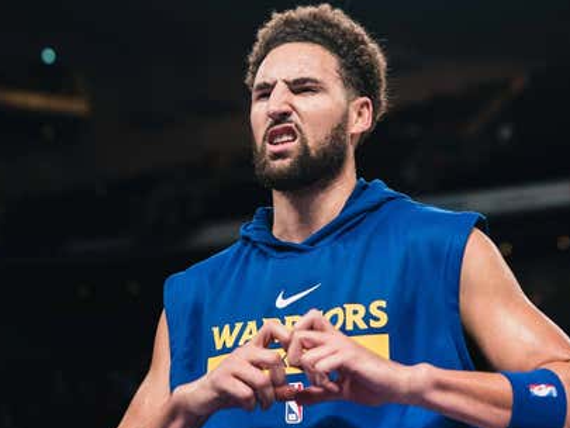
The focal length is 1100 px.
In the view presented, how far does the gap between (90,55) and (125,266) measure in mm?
3937

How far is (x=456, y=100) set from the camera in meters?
17.4

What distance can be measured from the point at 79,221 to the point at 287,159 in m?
15.3

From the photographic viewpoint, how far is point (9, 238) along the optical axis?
1680cm

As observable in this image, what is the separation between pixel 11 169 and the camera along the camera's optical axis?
19.0 m

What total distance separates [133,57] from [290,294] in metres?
17.0

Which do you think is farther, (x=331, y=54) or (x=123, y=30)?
(x=123, y=30)

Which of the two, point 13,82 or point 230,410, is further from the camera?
point 13,82

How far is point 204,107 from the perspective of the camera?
1905cm

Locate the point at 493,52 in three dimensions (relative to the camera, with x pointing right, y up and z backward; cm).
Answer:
(347, 269, -1818)

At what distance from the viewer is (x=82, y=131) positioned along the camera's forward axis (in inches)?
756

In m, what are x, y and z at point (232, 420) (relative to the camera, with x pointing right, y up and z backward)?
(-0.10, -0.40, -2.13)

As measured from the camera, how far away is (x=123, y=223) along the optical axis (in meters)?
16.8

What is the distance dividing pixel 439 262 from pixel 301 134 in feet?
1.25

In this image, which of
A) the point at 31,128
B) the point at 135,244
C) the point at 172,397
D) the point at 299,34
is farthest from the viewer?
the point at 31,128

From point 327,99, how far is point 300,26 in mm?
223

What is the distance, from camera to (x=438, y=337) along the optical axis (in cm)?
204

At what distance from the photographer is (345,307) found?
2092 mm

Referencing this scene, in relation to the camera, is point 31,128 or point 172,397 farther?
point 31,128

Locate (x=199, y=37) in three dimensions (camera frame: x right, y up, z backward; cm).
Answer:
(-146, 301, -1872)

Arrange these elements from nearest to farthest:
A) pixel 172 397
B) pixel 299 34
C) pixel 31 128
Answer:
pixel 172 397
pixel 299 34
pixel 31 128

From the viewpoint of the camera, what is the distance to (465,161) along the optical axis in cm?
1520

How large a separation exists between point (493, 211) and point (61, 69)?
8.05 meters
